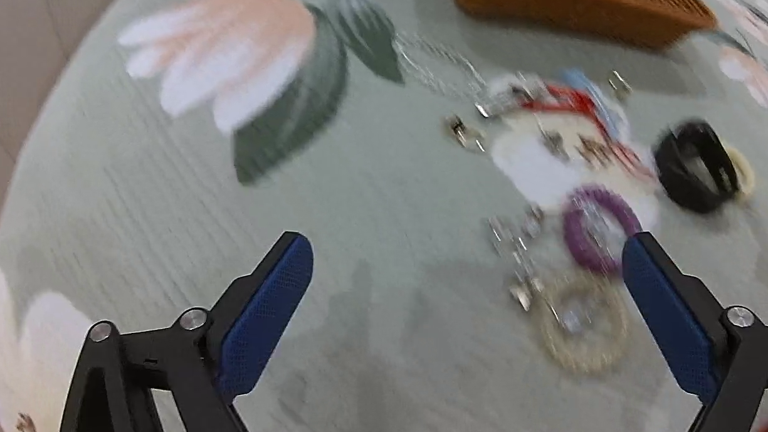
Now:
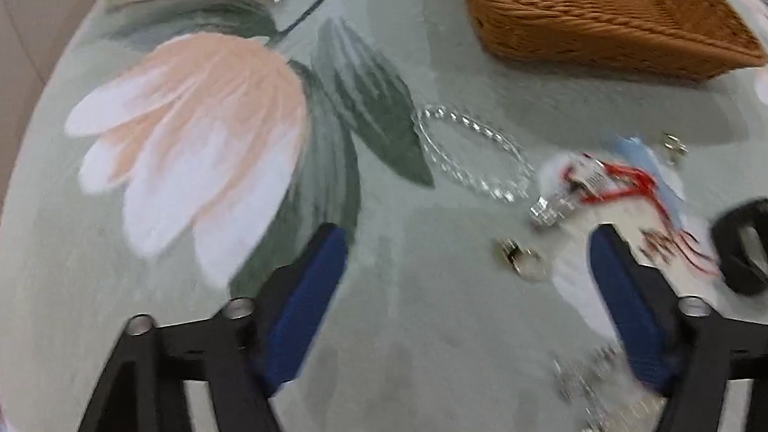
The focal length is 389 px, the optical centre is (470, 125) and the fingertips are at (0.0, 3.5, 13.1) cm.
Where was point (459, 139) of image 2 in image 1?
[429, 59]
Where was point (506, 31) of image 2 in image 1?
out of view
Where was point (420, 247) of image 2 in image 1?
[386, 120]
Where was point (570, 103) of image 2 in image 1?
[527, 48]
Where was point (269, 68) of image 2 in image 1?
[289, 7]
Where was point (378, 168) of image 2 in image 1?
[363, 71]
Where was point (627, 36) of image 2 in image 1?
out of view
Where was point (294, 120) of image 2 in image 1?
[304, 38]
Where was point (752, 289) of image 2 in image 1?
[701, 208]
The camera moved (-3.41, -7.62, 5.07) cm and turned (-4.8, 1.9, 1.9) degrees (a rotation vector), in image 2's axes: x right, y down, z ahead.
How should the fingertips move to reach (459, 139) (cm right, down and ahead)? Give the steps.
Same point in image 1: (429, 59)
Lens distortion: small
With the camera's turn undone = (429, 59) rotated by (4.8, -1.9, -1.9) degrees = (412, 26)
Disparity in y = 26 - 139 = -113 px
Pixels from centre = 26 - 125 = -99 px
Depth = (focal length · move down - pixels from centre · move ahead) / disparity = (389 · (-7.62) - (-99) · 5.07) / (-113) = (-2964.18 - (-501.93)) / (-113) = -2462.25 / (-113) = 21.8 cm
Right of the camera = (x - centre x) · depth / focal length = (459 - 470) · 21.8 / 389 = -0.6 cm
Down from the camera = (y - centre y) · depth / focal length = (139 - 125) · 21.8 / 389 = 0.8 cm
From the fingertips = (right, down, depth) - fingertips = (-0.6, 0.8, 21.8) - (0.0, 3.5, 13.1) = (-0.6, -2.7, 8.7) cm
Between the fingers? no
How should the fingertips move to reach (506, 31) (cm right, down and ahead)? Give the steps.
Same point in image 1: out of view, so can't triangulate
Estimated depth ≈ 23.3 cm
Right of the camera ≈ 2.2 cm
Down from the camera ≈ -5.8 cm
From the fingertips = (right, down, depth) - fingertips = (2.2, -5.8, 23.3) - (0.0, 3.5, 13.1) = (2.2, -9.3, 10.2) cm
Between the fingers? no
